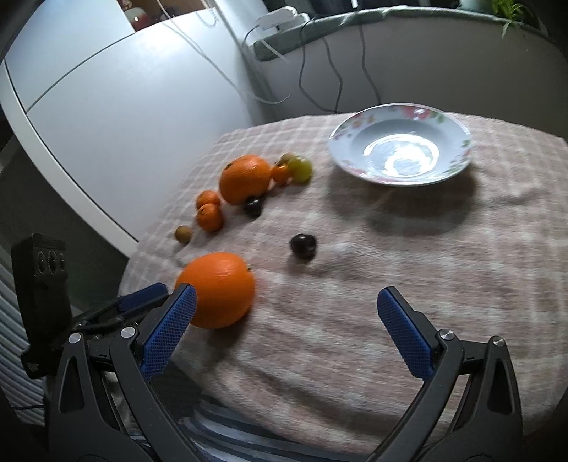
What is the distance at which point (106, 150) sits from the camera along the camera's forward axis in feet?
0.982

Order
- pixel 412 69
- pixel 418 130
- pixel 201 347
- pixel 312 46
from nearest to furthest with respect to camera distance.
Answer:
pixel 201 347, pixel 418 130, pixel 412 69, pixel 312 46

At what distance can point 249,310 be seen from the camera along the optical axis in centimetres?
19.9

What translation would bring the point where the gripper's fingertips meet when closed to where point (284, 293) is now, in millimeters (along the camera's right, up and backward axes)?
(-2, -28, -69)

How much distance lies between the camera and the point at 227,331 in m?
0.194

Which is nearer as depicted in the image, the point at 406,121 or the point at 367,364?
the point at 367,364

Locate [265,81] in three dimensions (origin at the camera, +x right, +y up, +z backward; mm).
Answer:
(-66, 480, -625)

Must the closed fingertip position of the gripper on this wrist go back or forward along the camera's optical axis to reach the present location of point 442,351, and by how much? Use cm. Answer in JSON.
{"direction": "back", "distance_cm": 7.5}

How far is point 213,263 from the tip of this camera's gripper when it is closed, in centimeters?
7.7

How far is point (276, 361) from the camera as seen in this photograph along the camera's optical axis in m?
0.160

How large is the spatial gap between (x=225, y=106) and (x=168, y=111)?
189 millimetres

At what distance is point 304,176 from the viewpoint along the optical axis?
27.9cm

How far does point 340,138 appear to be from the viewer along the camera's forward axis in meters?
0.268

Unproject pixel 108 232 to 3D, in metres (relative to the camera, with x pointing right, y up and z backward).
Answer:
(-0.341, -0.016, -0.320)

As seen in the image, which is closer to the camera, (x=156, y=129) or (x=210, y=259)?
(x=210, y=259)

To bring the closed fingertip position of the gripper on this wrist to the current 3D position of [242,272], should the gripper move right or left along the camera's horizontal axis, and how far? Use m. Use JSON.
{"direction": "left", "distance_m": 0.038}

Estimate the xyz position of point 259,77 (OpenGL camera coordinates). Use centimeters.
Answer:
(-8.8, 49.6, -61.5)

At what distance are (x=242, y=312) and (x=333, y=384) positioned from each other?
10.0 centimetres

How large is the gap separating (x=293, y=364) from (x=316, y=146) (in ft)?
0.988

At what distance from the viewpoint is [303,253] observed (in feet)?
0.680

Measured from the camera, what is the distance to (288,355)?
0.160 m

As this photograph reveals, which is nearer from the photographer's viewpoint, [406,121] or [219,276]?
[219,276]

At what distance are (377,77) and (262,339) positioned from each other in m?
0.660

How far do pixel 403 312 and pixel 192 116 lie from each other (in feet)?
1.863

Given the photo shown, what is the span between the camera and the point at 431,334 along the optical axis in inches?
2.45

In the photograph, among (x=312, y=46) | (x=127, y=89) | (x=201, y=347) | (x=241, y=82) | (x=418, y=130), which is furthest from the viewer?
(x=241, y=82)

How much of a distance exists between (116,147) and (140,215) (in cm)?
15.4
